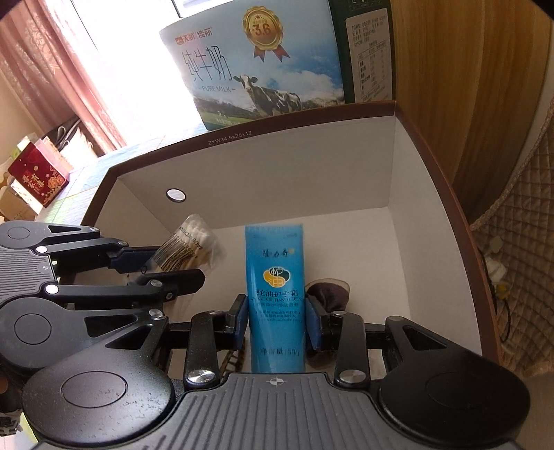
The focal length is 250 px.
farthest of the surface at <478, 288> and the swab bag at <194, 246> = The swab bag at <194, 246>
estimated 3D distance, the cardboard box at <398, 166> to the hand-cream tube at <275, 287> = 13 centimeters
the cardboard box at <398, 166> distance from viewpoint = 18 centimeters
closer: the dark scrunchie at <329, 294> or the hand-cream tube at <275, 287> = The hand-cream tube
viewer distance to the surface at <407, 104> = 38 centimeters
